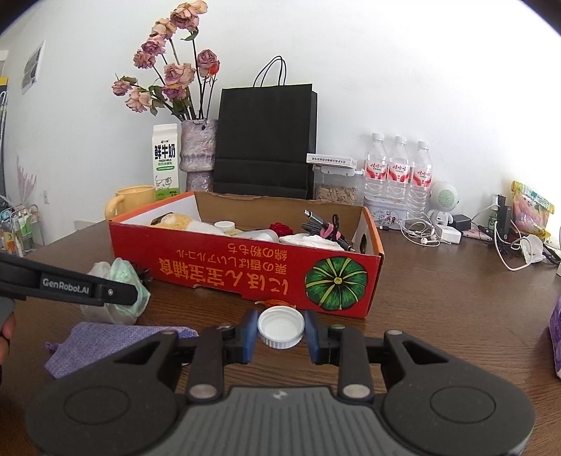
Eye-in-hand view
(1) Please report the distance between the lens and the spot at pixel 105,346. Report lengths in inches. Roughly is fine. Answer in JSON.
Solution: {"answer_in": 6}
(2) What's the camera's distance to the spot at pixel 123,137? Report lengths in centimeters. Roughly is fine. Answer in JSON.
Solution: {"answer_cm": 83}
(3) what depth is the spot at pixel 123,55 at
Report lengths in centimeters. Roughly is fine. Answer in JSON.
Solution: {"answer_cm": 70}
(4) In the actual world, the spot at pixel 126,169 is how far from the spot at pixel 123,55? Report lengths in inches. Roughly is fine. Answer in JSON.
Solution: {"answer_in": 21}
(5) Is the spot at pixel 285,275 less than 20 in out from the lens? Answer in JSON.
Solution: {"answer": true}
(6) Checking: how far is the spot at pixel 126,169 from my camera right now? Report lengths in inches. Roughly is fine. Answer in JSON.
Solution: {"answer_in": 34}
